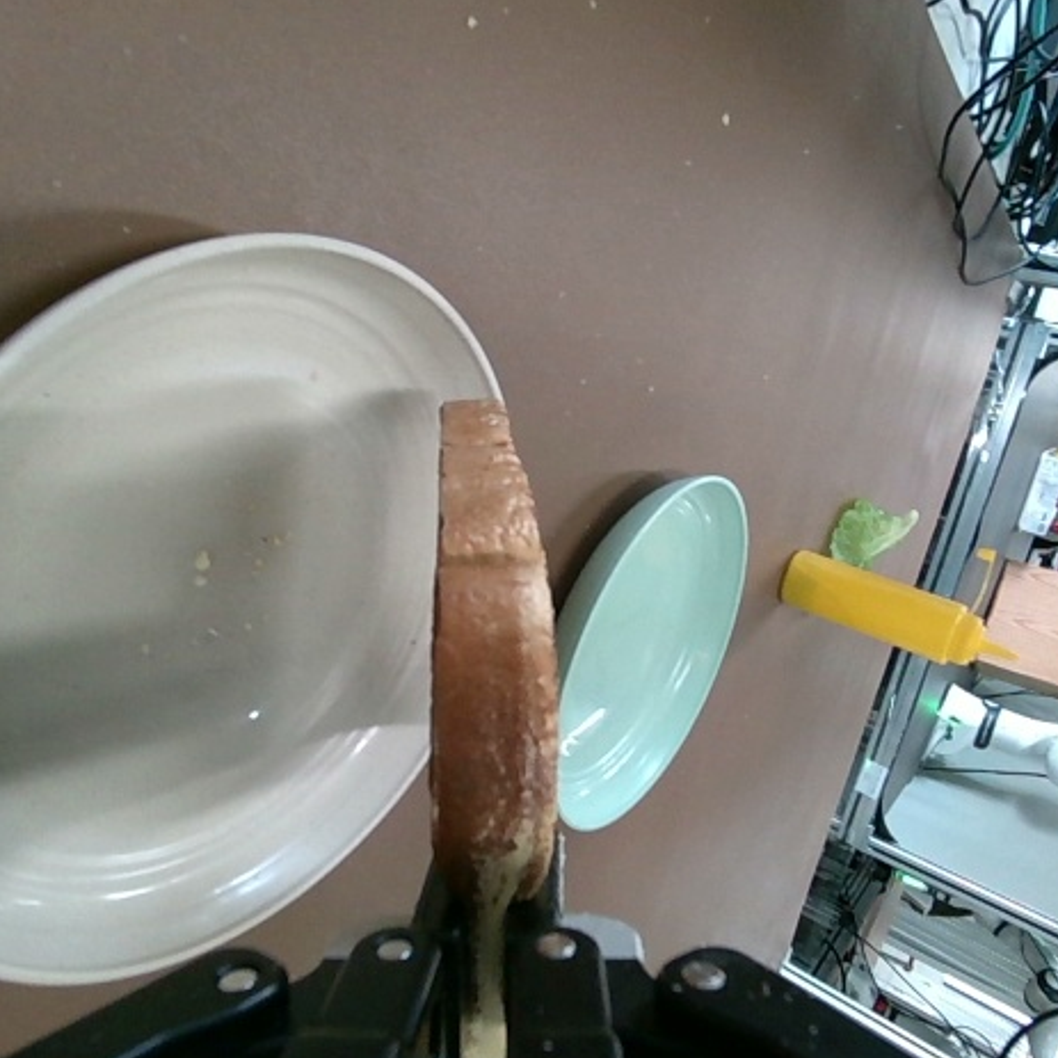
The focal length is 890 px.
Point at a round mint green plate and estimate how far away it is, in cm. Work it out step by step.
Position in the image: (647, 615)
Endpoints: (574, 825), (697, 478)
Apparent span = sqrt((697 - 574)^2 + (825 - 478)^2) = 368 px
True span ≈ 19.1 cm
Depth = focal length * true span / apparent span = 890 * 19.1 / 368 = 46.2 cm
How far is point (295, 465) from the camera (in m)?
0.251
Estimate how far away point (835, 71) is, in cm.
49.4
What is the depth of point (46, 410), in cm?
18.5
